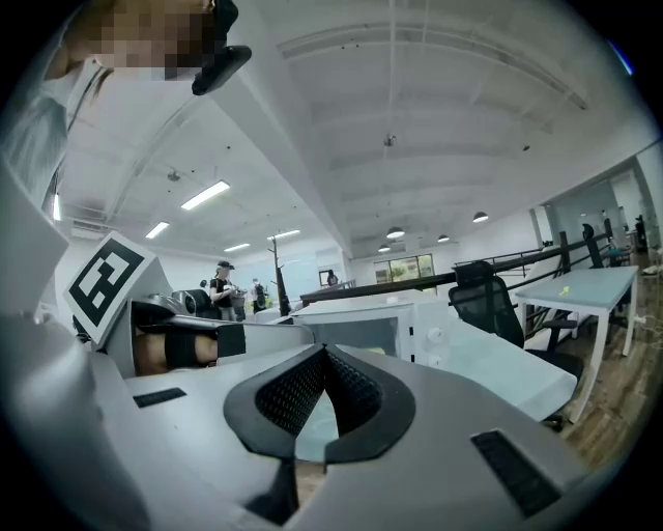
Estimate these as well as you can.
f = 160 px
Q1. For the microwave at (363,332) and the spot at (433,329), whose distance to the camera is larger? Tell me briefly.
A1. My answer is the microwave at (363,332).

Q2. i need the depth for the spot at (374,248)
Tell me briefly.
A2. Around 5.87 meters.

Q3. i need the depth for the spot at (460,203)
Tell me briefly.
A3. I'd estimate 4.24 meters.

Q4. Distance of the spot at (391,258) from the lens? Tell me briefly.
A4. Roughly 5.81 meters.

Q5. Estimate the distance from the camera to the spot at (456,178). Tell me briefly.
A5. Somewhere near 3.26 meters.

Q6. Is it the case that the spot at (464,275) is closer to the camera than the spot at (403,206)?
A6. yep

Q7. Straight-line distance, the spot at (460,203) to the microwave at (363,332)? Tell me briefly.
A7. Around 6.16 meters.

